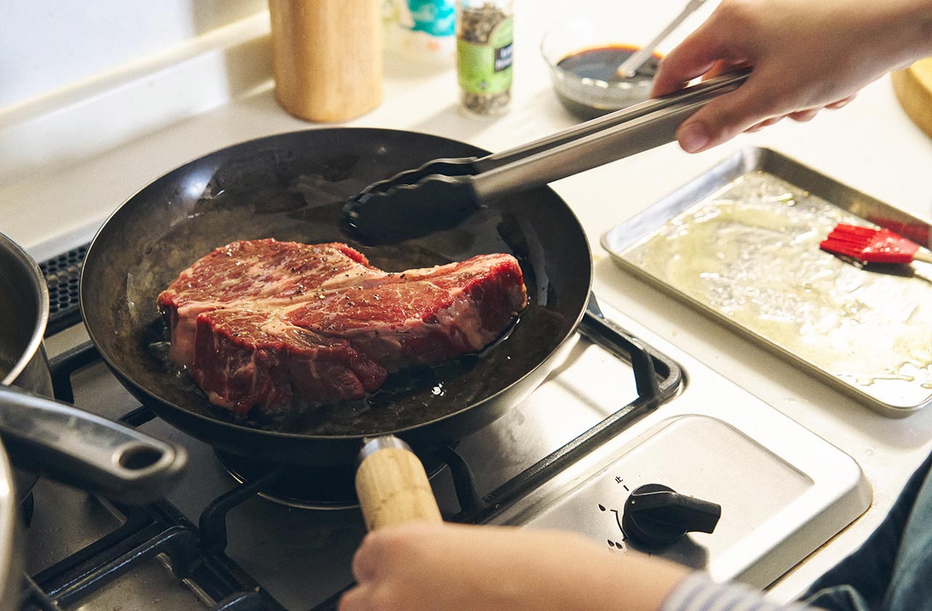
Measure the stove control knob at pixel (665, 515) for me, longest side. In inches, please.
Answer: That's around 1.8 in.
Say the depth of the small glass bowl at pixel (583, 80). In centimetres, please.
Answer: Depth: 91.9 cm.
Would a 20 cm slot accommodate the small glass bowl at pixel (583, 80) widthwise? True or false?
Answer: true
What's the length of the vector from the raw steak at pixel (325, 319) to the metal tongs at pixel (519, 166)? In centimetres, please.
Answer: Best guess: 12.6 cm.
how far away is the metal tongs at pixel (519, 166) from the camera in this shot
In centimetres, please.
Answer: 66.9 cm.
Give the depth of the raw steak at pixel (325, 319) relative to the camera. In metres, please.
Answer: That's 0.697 m.
